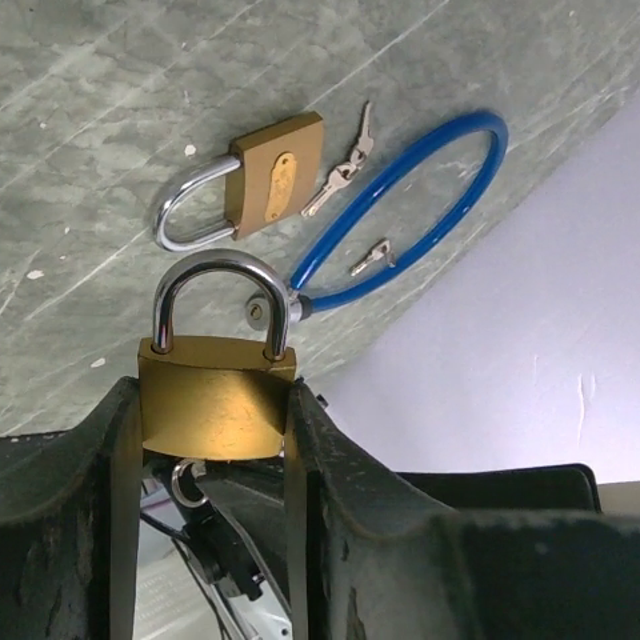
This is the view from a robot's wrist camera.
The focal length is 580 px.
Reply with right or left: which side of the key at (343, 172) is the brass padlock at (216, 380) on in the image?
Answer: left
versus the key, is the brass padlock farther or closer in camera depth?
Answer: closer
At a 0.7 inches opening, is the brass padlock too wide for the gripper fingers? Reply YES or NO.
Answer: YES
In the image, to move the brass padlock to the key, is the direction down or up?
Answer: up
